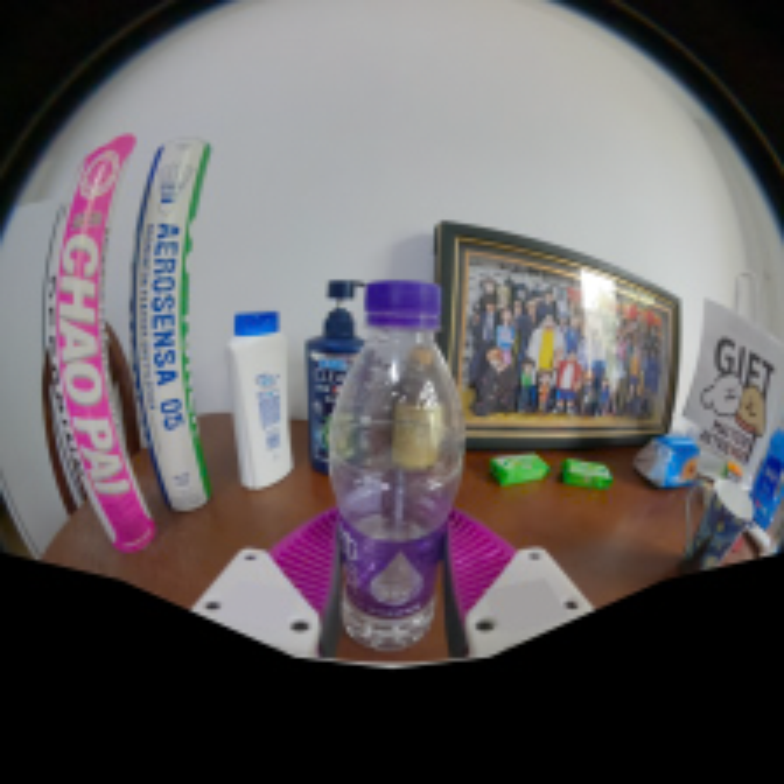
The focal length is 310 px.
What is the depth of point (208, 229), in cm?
41.3
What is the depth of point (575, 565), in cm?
23.0
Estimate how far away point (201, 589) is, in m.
0.173
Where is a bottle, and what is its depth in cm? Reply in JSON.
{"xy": [397, 428], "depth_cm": 9.8}
